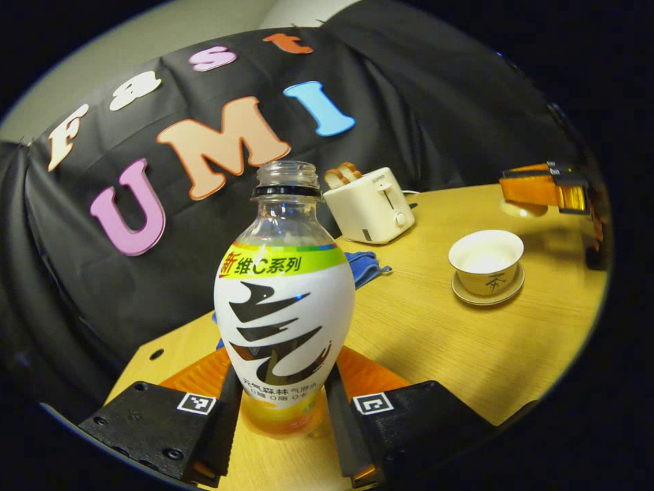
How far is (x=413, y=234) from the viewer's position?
49.9 centimetres

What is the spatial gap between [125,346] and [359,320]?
0.80 m

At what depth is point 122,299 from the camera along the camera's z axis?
0.48 metres

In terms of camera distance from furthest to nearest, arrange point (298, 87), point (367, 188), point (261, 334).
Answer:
point (298, 87), point (367, 188), point (261, 334)

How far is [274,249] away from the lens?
8.0 centimetres

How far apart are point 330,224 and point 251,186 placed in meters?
0.31

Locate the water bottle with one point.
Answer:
[283, 300]

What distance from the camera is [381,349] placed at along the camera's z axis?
21.7 cm

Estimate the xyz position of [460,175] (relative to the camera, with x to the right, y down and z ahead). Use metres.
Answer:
(0.703, -0.399, 0.922)

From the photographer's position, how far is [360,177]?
54.7 cm

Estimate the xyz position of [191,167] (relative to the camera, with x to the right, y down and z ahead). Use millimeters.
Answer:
(-420, -292, 557)

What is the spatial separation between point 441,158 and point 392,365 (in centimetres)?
112.8

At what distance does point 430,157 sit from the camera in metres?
0.93

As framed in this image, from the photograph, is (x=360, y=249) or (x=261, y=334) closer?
(x=261, y=334)

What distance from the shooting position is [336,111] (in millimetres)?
741

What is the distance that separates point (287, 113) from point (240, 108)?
0.18 meters

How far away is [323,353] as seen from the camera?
3.20 inches

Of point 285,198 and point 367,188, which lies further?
point 367,188
